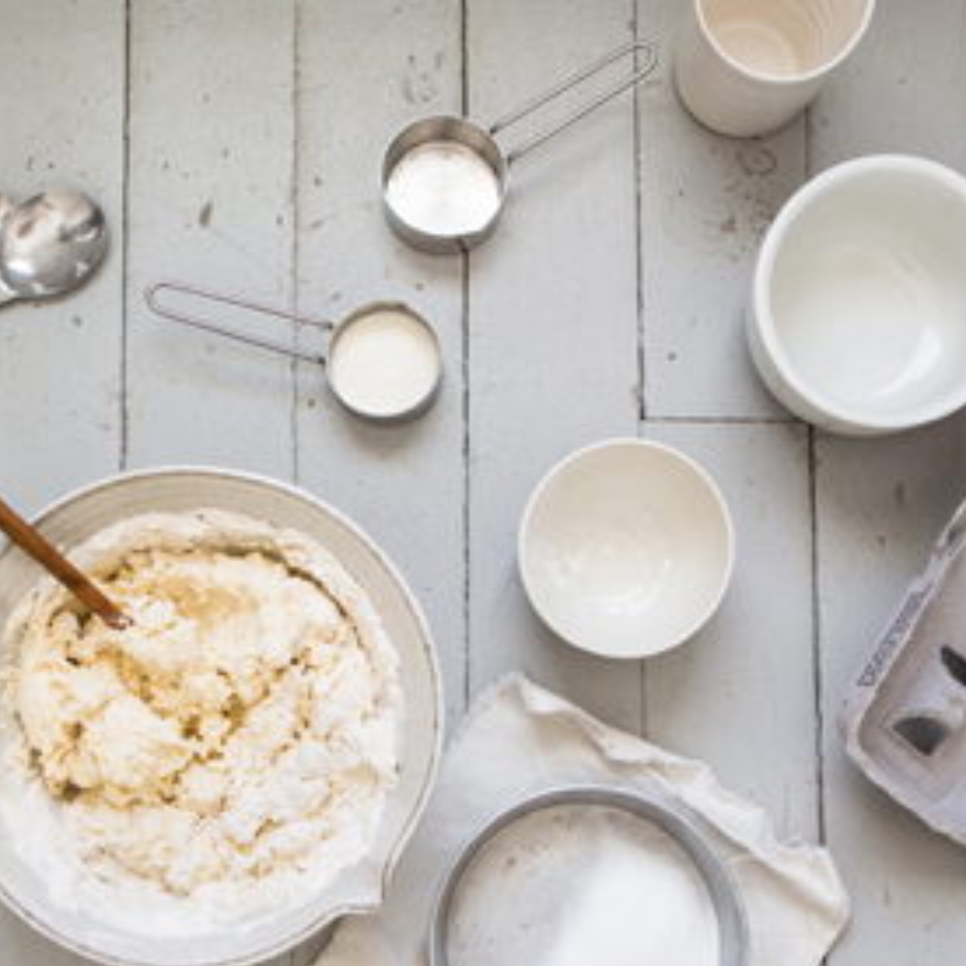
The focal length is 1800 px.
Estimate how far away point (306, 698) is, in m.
0.850
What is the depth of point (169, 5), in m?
0.943
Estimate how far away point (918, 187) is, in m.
0.895
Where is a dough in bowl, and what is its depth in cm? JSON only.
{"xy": [204, 719], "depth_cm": 84.9}
